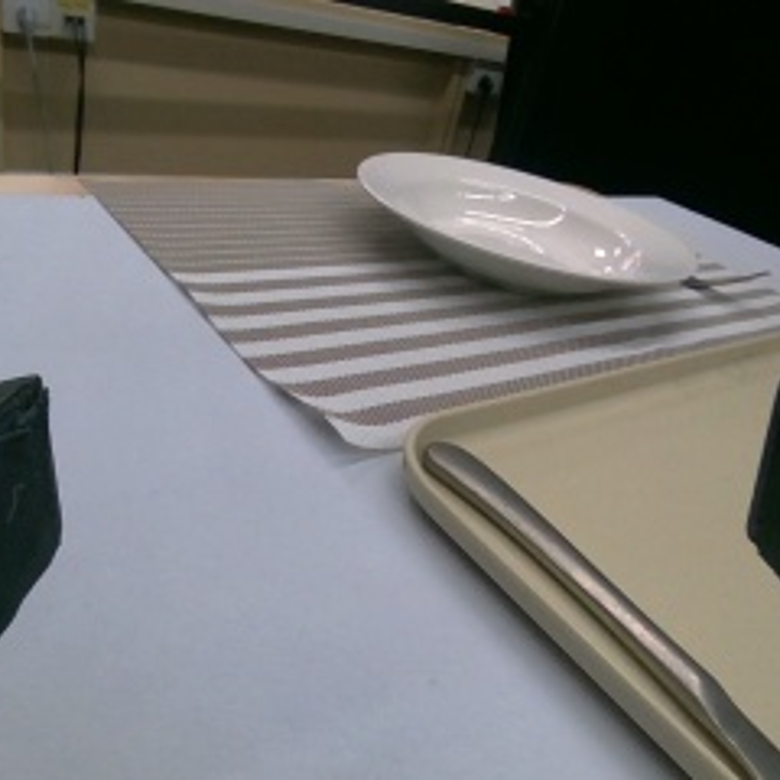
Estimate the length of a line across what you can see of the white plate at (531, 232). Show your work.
Physical size ≈ 18.8 cm
Edge pixels: (366, 188), (683, 276)
Size in pixels = √((683 − 366)² + (276 − 188)²) = 329 px
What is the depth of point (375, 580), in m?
0.20
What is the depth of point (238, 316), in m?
0.32
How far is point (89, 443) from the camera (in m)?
0.22
